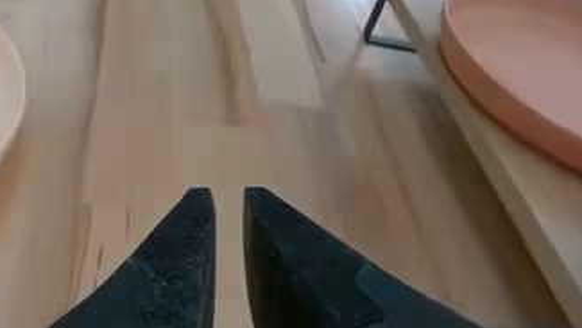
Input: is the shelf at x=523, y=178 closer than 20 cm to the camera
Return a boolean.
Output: False
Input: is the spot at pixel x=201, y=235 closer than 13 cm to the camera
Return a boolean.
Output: True
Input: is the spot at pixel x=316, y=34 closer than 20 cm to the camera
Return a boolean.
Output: False
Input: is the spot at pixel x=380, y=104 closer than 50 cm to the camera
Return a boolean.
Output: True
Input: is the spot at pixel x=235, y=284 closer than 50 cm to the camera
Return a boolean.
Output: True
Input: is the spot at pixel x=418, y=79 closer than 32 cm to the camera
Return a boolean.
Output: False
